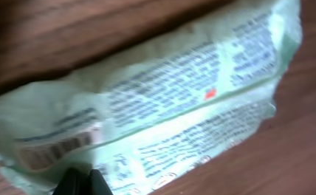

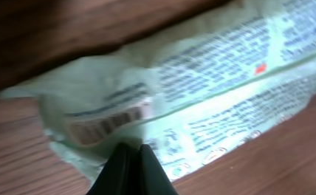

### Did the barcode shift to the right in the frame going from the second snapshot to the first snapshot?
no

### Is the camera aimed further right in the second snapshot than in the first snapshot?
no

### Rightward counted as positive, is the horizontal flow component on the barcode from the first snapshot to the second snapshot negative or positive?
positive

